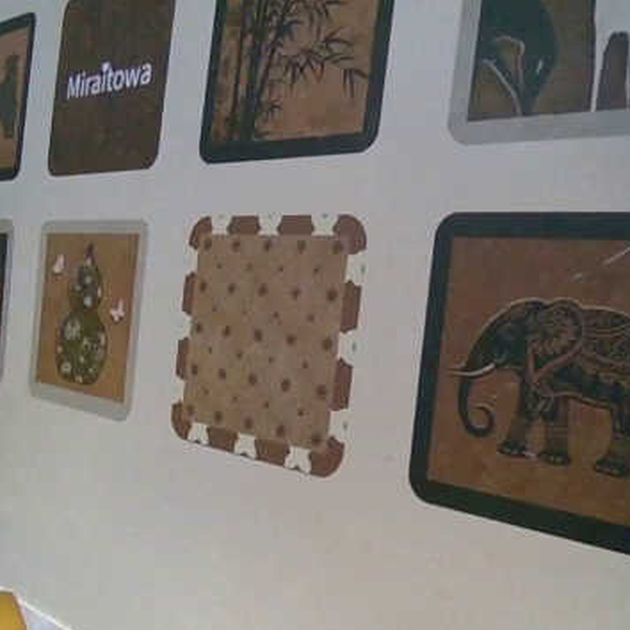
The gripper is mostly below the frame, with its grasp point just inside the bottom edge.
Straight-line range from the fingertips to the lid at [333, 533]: 1.5 centimeters.
